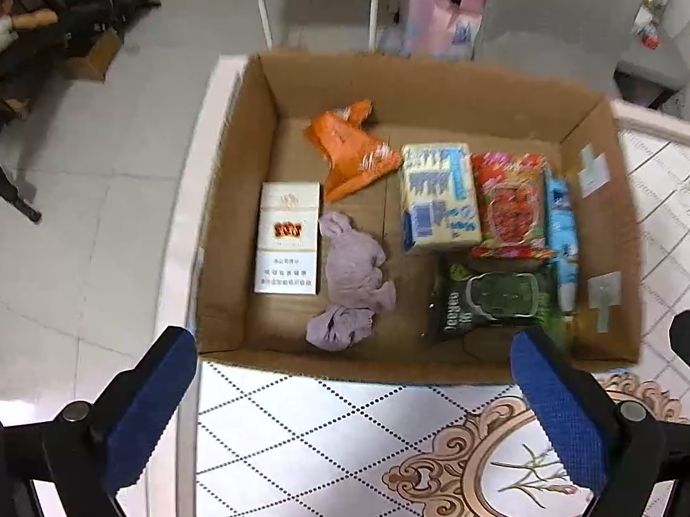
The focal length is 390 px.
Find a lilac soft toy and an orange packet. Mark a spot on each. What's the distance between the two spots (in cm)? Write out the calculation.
Lilac soft toy: at (352, 279), depth ≈ 31.1 cm
Orange packet: at (352, 147), depth ≈ 34.2 cm
Offset in the image plane ≈ 11.3 cm
Depth offset = 34.2 − 31.1 = 3.1 cm
Total distance = √(offset in the image plane² + depth offset²) = √(11.3² + 3.1²) = 11.7 cm
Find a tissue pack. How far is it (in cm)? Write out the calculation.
Location: (440, 198)
Edges: (436, 143), (443, 250)
Size in the image = √((443 − 436)² + (250 − 143)²) = 107 px
Actual size ≈ 9.9 cm
Depth = focal length × actual size / size in the image = 390 × 9.9 / 107 = 36.1 cm
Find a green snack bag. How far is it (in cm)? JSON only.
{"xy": [496, 298], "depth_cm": 30.2}
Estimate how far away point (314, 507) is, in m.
0.297
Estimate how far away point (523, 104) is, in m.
0.345
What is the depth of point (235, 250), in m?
0.314
